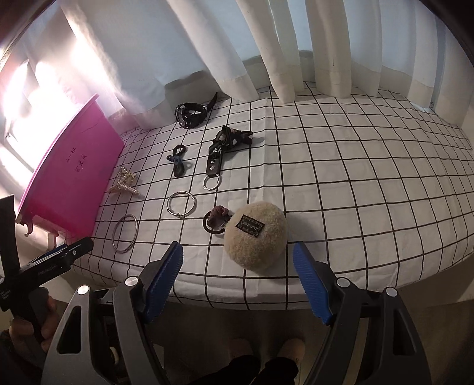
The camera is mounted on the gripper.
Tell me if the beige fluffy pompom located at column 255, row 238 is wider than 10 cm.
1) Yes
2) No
2
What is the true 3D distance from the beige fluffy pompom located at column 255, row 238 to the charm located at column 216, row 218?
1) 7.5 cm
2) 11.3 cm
1
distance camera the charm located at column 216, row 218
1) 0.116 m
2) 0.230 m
2
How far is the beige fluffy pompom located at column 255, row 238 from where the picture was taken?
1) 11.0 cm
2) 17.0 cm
2
